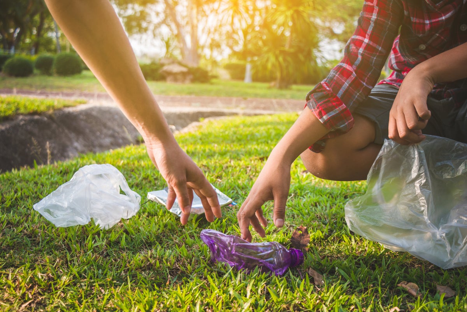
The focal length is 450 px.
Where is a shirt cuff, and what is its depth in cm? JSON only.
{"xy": [330, 110], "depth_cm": 87.4}
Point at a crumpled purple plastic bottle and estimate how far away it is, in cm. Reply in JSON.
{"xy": [250, 253], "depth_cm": 87.7}
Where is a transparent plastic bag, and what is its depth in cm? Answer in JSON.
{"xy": [90, 198], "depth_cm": 104.7}
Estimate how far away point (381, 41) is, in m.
0.945
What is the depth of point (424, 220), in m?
0.871
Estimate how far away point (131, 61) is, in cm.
73.4
